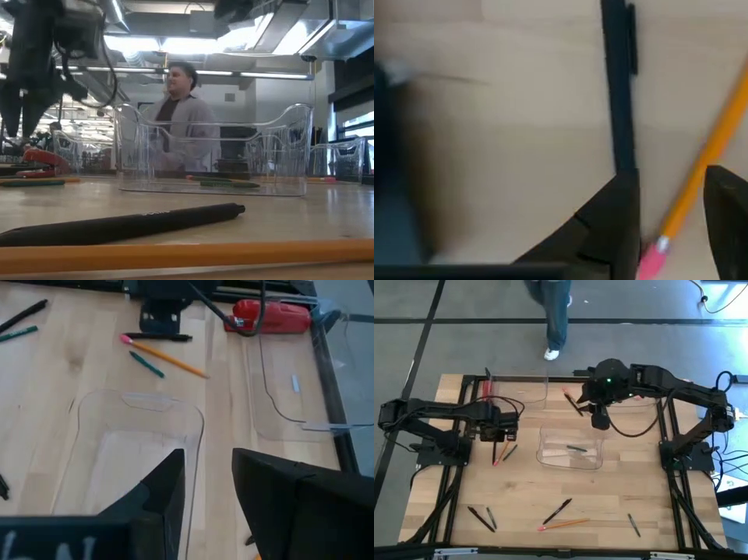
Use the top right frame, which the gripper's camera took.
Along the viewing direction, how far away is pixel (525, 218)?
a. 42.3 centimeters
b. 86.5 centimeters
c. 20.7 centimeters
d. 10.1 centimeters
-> c.
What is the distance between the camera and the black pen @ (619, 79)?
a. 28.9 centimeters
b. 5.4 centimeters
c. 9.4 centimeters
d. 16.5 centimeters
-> d.
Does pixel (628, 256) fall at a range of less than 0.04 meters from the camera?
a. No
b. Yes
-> a.
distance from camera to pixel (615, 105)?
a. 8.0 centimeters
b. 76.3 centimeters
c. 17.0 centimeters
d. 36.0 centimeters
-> c.
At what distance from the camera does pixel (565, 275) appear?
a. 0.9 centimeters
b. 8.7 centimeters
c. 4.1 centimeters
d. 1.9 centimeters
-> c.
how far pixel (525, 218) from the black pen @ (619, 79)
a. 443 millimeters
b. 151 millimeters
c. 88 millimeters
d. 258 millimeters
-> c.
